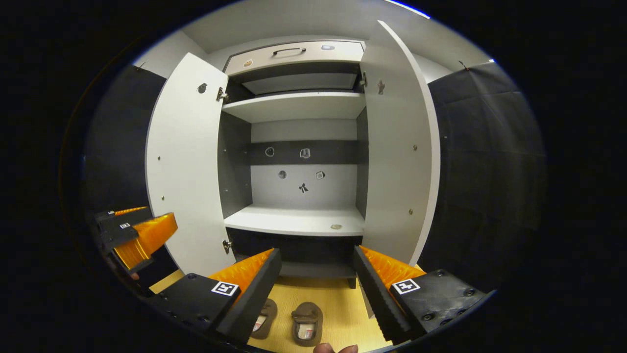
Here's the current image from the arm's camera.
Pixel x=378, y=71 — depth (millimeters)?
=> About 251 millimeters
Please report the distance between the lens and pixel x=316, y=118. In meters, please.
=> About 0.680 meters
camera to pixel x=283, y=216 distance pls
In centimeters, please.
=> About 57.4 centimeters
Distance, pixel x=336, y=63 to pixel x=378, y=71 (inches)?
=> About 8.5 inches
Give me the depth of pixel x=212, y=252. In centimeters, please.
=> About 36.6 centimeters
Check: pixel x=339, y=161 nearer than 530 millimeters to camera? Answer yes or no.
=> No
